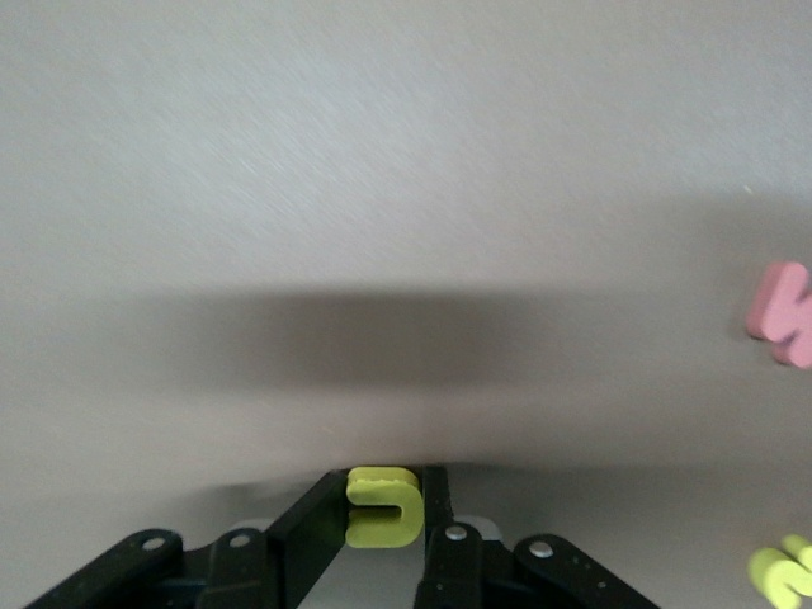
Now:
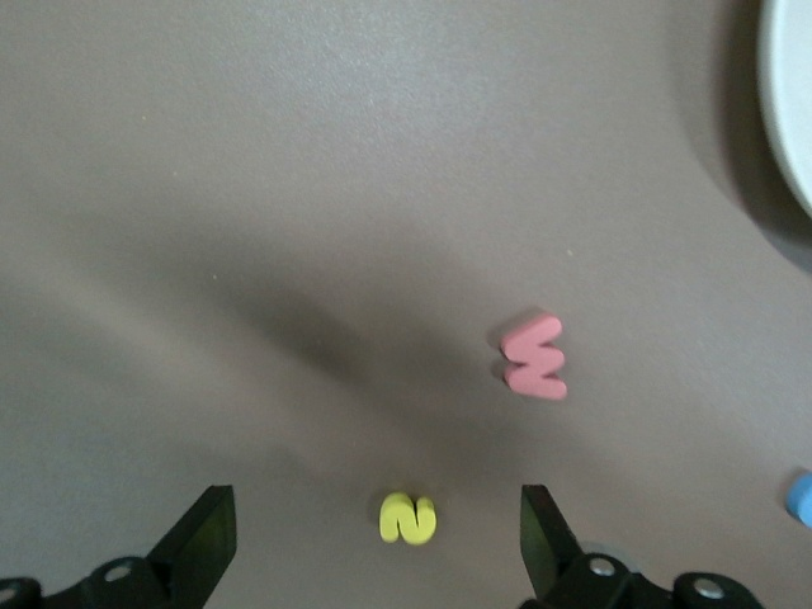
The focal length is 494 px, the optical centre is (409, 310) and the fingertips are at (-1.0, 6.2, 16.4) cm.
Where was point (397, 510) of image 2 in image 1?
[776, 573]
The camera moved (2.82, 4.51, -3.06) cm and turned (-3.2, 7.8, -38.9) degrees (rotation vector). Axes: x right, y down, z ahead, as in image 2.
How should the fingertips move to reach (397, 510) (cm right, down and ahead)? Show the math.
Same point in image 1: (776, 573)
Lens distortion: small
With the camera's turn undone = (776, 573) rotated by (3.2, -7.8, 38.9) degrees = (467, 660)
Parallax in y = 660 - 510 = 150 px
Pixels from centre = 660 - 310 = 350 px
Depth = (focal length × move down - pixels from centre × move ahead) / parallax = (494 × 4.51 - 350 × (-3.06)) / 150 = (2227.94 - (-1071)) / 150 = 3298.94 / 150 = 22.0 cm
Right of the camera = (x - centre x) × depth / focal length = (397 - 409) × 22.0 / 494 = -0.5 cm
Down from the camera = (y - centre y) × depth / focal length = (510 - 310) × 22.0 / 494 = 8.9 cm
From the fingertips = (right, down, depth) - fingertips = (-0.5, 8.9, 22.0) - (-1.0, 6.2, 16.4) = (0.5, 2.7, 5.6) cm
Is that point where the fingertips would close? no
